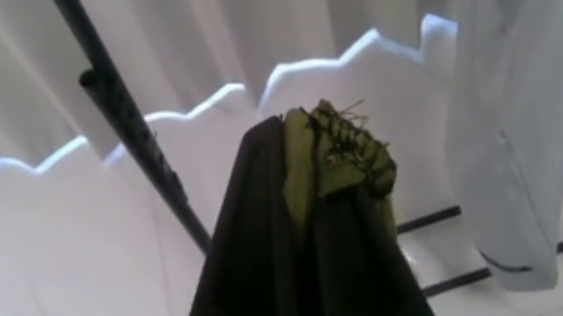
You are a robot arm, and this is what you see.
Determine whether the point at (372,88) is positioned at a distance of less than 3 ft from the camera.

no

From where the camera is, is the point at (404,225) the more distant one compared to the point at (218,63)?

no

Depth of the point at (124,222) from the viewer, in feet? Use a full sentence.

From the viewpoint of this photo, the point at (124,222) is 4.3 ft away.

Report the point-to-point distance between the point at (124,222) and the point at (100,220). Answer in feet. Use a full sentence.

The estimated distance from the point at (100,220) to the point at (124,222) is 0.2 ft.

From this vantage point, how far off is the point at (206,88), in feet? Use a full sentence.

The depth of the point at (206,88) is 4.8 ft.

